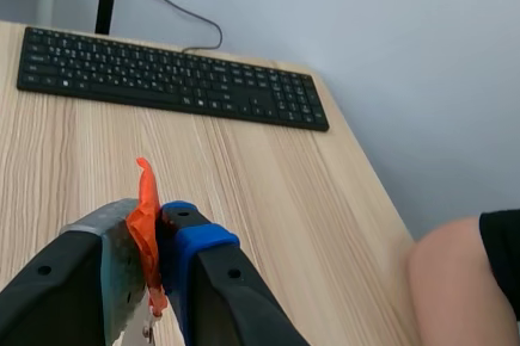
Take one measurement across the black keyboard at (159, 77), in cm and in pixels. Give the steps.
Actual size ~ 41.1 cm
Endpoints: (20, 57), (320, 100)
Apparent size = sqrt((320 - 20)**2 + (100 - 57)**2) = 303 px
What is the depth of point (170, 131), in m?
0.57
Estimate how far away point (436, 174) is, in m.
0.75
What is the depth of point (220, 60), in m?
0.67
